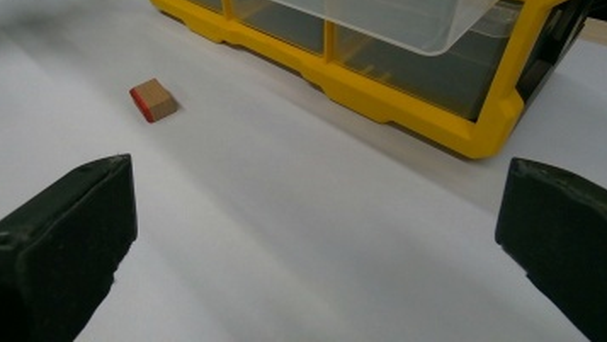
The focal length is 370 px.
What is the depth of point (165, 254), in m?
0.217
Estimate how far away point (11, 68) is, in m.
0.372
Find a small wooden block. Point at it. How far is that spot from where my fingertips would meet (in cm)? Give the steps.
Where the fingertips would meet: at (307, 159), depth ≈ 11.2 cm
Small wooden block: at (155, 101), depth ≈ 29.5 cm
Forward = object depth − fingertip depth = 29.5 − 11.2 = 18.3 cm
Right of the fingertips ≈ -10.7 cm
Down from the fingertips ≈ -3.6 cm
Distance = √(forward² + right² + down²) = √(18.3² + (-10.7)² + (-3.6)²) = 21.5 cm
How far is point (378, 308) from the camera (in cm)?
18.7
